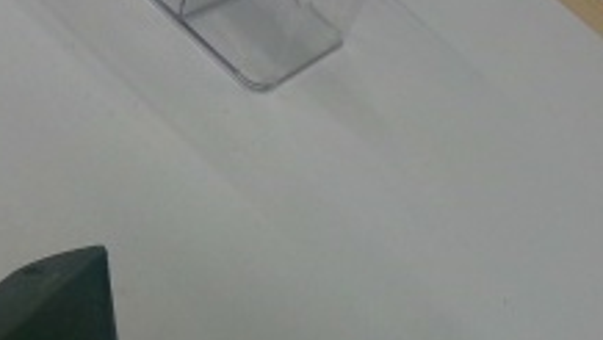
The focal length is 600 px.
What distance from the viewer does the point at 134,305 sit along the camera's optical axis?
0.171 m

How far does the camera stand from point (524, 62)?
11.87 inches

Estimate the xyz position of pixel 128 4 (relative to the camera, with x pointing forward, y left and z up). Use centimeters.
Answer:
(23.7, 6.4, 6.1)

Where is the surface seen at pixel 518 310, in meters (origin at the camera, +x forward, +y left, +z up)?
(0.212, -0.080, -0.052)

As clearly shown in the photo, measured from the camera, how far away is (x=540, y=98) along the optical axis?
0.290m

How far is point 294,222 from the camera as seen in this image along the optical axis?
0.668 ft

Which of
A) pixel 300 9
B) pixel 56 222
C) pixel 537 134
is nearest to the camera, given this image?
pixel 56 222

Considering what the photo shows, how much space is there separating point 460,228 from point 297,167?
0.220 ft

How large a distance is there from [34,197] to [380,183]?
0.116 m

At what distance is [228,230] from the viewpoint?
19.4 cm

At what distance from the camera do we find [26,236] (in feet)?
0.568

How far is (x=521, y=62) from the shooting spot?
0.987 ft

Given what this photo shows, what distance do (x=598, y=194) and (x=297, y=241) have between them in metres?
0.151

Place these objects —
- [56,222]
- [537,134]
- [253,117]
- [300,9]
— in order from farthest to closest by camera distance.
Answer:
[537,134], [253,117], [300,9], [56,222]

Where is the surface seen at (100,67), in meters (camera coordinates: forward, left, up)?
(0.216, 0.068, 0.034)

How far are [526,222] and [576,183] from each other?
4.3 centimetres

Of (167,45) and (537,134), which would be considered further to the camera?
(537,134)

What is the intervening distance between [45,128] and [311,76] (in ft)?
0.332

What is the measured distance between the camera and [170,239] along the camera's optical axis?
7.32 inches

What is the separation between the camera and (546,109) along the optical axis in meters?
0.286

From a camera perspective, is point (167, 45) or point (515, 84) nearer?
point (167, 45)

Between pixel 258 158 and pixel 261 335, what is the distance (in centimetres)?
6.5

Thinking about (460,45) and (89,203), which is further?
(460,45)
